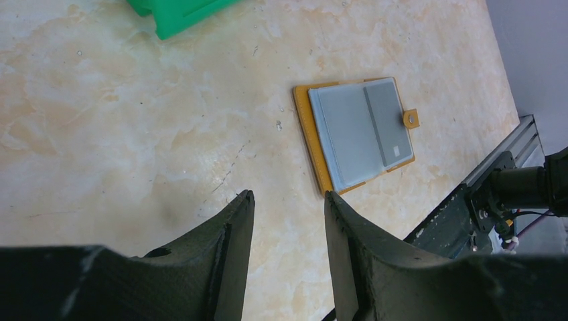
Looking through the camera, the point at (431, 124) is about 38.6 centimeters away.
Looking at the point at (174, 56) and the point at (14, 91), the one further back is the point at (174, 56).
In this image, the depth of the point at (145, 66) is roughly 18.5 centimeters.
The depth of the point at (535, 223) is 54.7 centimeters.
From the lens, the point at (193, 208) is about 19.2 centimeters away.
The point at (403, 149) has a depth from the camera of 32.3 centimeters.
